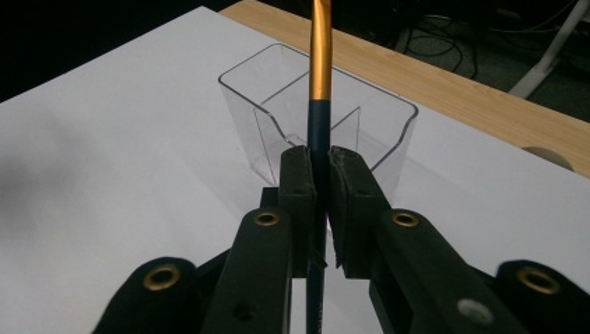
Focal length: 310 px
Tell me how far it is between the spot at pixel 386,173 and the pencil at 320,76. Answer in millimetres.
About 112 millimetres.
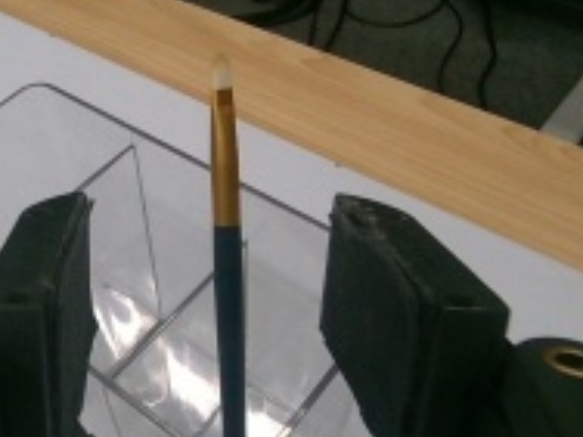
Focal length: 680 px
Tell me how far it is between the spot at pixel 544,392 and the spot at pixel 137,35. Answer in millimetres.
About 411 millimetres.
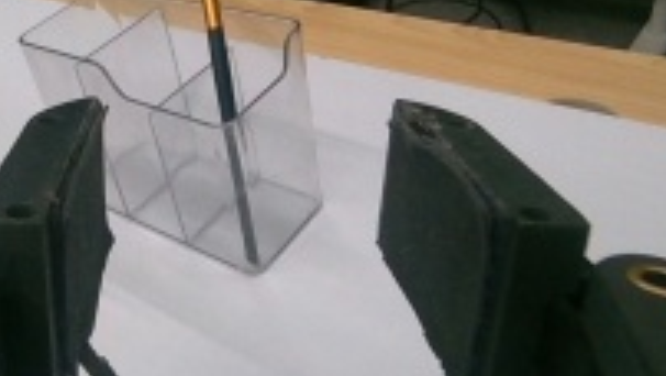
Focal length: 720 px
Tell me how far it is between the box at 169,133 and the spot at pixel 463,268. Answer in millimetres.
About 225 millimetres.
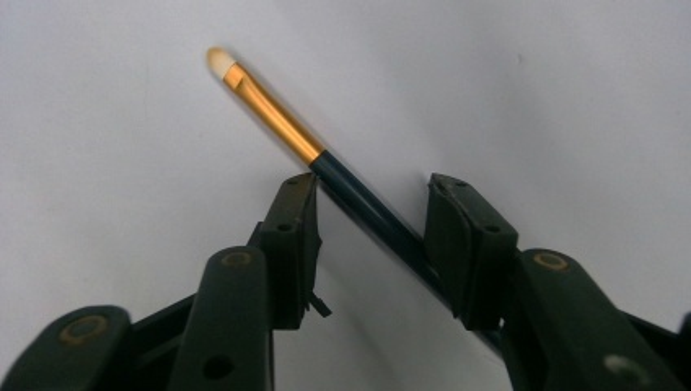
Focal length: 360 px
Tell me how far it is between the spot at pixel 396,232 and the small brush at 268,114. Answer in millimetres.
About 53 millimetres.
